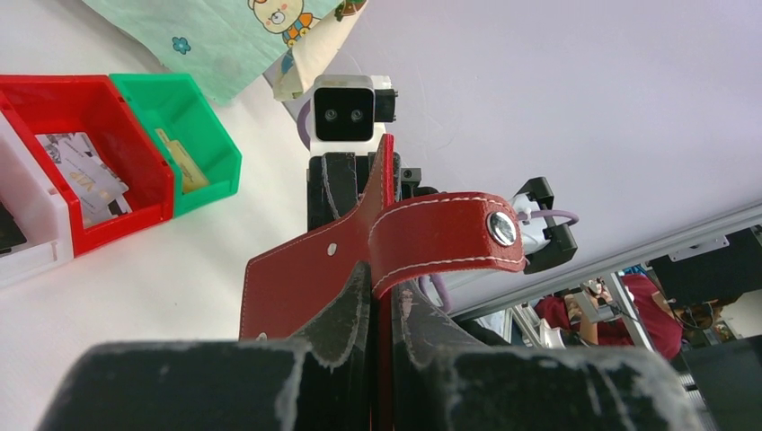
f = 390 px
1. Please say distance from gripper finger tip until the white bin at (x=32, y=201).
Estimated at 394 mm.
